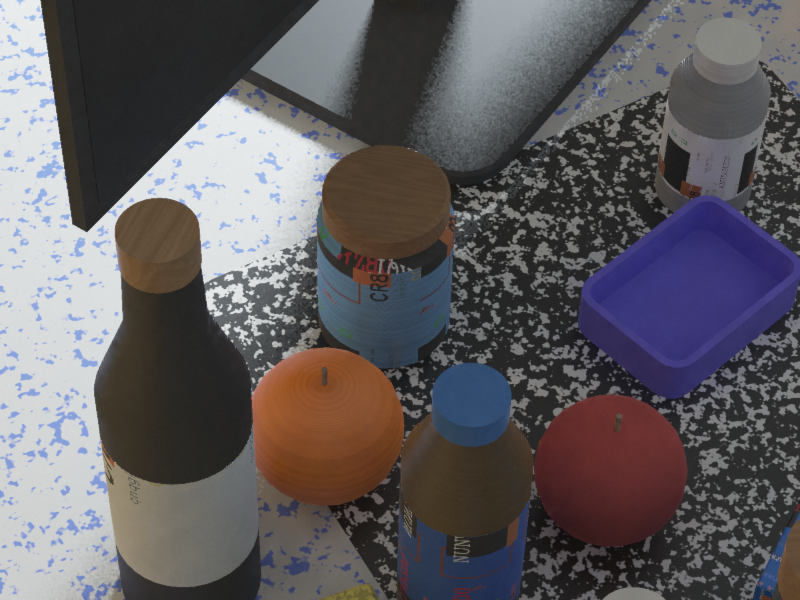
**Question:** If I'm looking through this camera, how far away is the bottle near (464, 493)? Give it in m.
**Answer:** approximately 0.905 m

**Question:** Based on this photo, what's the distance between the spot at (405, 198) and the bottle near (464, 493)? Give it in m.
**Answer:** approximately 0.165 m

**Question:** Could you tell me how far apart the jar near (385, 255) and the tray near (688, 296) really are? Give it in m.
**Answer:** approximately 0.170 m

